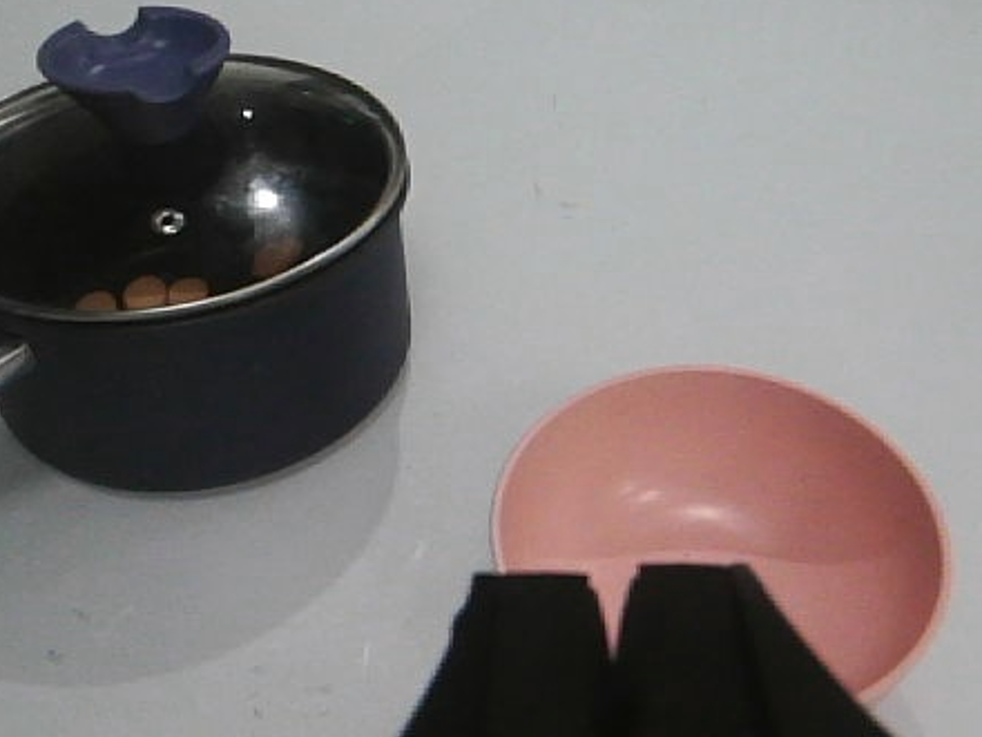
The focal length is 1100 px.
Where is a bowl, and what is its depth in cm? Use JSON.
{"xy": [686, 463], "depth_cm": 39.2}
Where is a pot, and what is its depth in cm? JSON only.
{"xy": [155, 235], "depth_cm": 47.7}
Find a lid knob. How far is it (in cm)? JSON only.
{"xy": [143, 77], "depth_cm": 36.2}
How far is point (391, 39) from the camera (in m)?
0.688
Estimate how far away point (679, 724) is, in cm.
8.9
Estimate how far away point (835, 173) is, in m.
0.587
